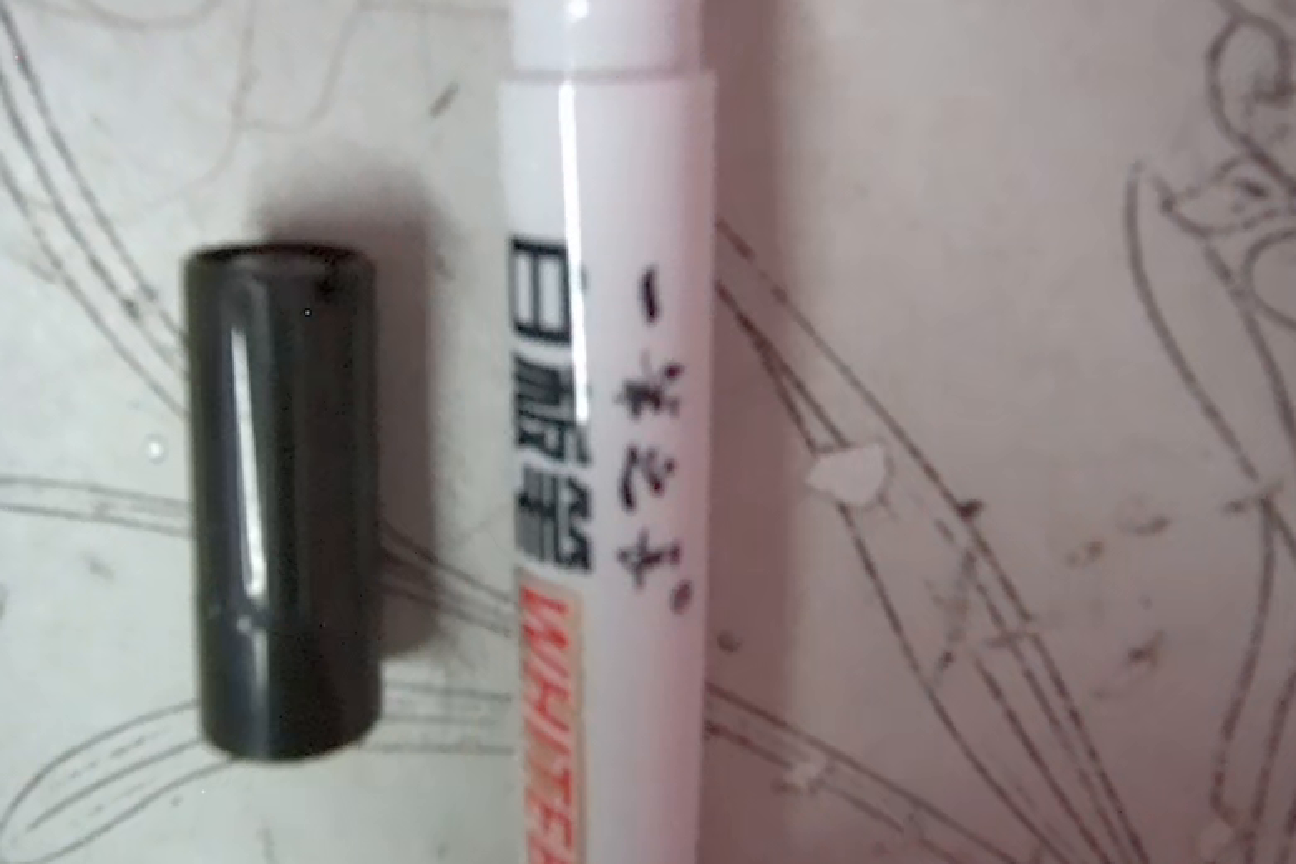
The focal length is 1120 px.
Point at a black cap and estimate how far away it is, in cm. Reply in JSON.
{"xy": [286, 503], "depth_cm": 8.0}
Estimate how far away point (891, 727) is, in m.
0.091
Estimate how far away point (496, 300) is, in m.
0.085
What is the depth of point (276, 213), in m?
0.085
